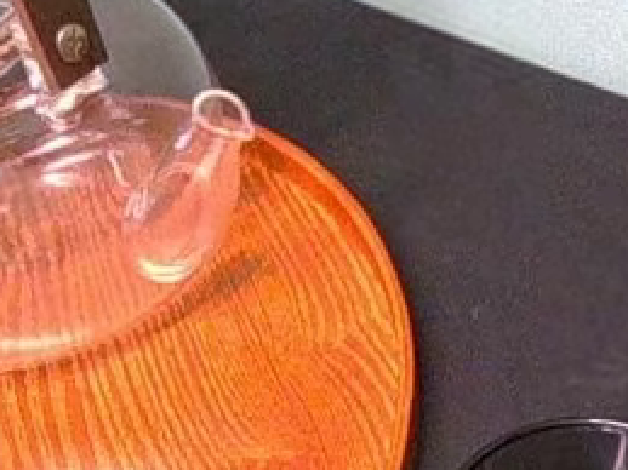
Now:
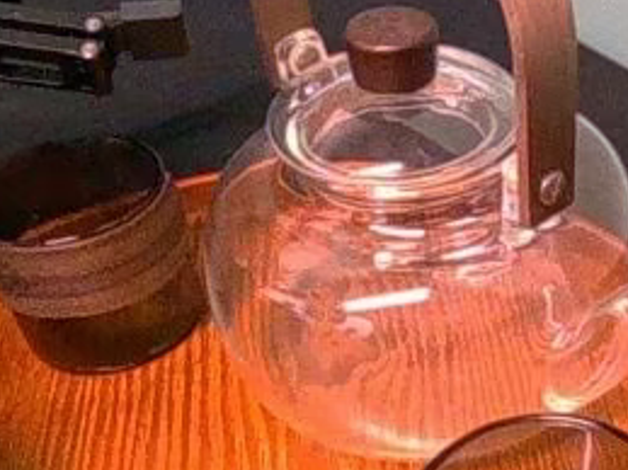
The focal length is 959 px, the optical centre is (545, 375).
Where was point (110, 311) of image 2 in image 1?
out of view
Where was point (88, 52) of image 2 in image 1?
out of view
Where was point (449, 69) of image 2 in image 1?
out of view
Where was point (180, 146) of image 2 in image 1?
out of view
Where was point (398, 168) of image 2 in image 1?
out of view
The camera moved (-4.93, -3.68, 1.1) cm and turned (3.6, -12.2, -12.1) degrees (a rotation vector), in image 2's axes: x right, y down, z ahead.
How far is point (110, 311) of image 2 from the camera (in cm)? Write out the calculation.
Same point in image 1: out of view, so can't triangulate
Depth ≈ 32.4 cm
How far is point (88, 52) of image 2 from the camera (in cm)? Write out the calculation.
Same point in image 1: out of view, so can't triangulate
Depth ≈ 29.3 cm
